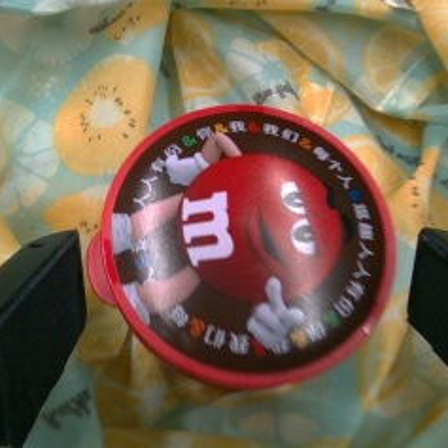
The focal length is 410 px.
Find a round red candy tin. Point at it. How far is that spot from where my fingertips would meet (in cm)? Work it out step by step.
Where the fingertips would meet: pixel (243, 252), depth ≈ 11.2 cm
Round red candy tin: pixel (242, 254), depth ≈ 11.2 cm
Forward = object depth − fingertip depth = 11.2 − 11.2 = 0.0 cm
Right of the fingertips ≈ 0.0 cm
Down from the fingertips ≈ 0.0 cm
Straight-line distance = √(forward² + right² + down²) = √(0.0² + 0.0² + 0.0²) = 0.0 cm
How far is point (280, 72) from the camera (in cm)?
16.2
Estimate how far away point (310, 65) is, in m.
0.175
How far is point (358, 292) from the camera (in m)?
0.106
